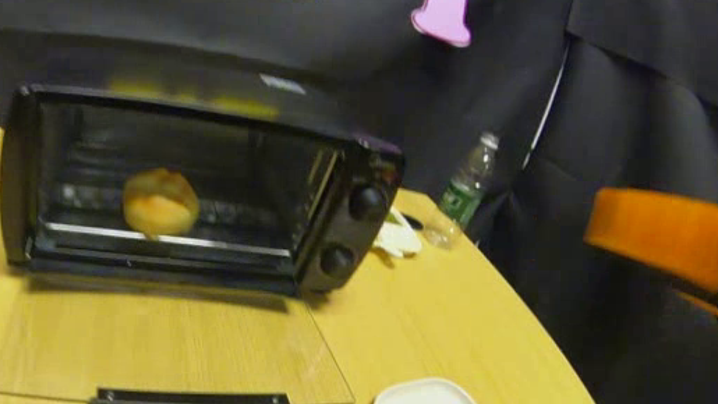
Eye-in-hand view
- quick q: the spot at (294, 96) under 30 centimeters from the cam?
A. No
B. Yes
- A
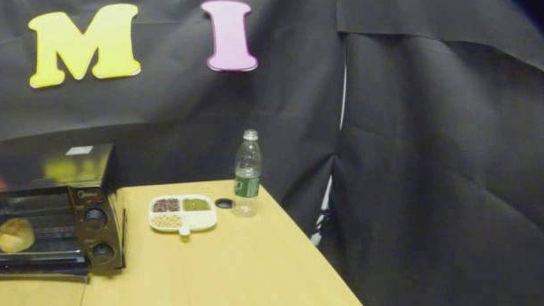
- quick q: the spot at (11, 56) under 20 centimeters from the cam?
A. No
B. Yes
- A
